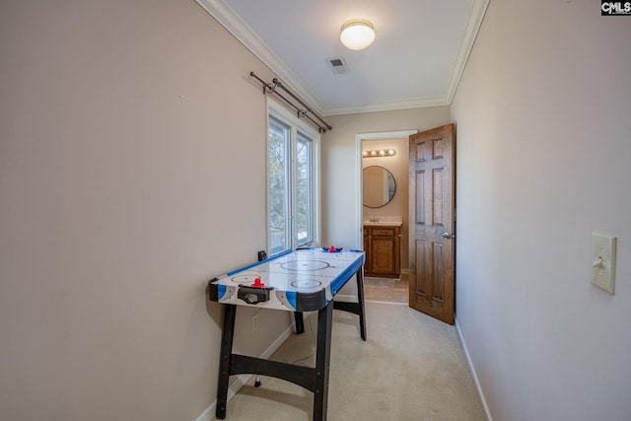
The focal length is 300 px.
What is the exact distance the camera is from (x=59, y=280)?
1.04 m

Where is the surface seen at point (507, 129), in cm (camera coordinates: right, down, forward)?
(90, -38, 140)

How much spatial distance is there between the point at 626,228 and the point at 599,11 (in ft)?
1.65

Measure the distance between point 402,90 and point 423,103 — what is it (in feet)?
1.44

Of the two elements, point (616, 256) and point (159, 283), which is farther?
point (159, 283)

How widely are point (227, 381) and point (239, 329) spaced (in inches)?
13.5

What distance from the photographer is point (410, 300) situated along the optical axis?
367cm

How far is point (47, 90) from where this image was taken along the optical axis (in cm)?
100

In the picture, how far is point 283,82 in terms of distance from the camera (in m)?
2.77

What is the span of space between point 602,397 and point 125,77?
6.13 feet

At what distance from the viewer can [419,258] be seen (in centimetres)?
355

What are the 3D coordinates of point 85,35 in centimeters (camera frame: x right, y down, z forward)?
(-86, -65, 112)

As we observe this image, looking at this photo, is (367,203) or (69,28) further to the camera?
(367,203)

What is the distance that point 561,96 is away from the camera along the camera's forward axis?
0.88m

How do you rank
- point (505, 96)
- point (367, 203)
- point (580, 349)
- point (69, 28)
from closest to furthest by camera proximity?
point (580, 349), point (69, 28), point (505, 96), point (367, 203)

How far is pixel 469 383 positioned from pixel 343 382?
0.89 meters

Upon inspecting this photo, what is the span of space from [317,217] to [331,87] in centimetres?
153

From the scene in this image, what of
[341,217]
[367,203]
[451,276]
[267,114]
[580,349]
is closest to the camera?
[580,349]

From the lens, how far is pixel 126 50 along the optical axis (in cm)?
128

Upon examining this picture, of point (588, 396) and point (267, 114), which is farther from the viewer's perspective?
point (267, 114)

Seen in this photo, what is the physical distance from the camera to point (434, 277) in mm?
3363

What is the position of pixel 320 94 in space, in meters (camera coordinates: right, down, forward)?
(0.06, -1.31, 3.37)

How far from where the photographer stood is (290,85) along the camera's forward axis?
9.53 feet
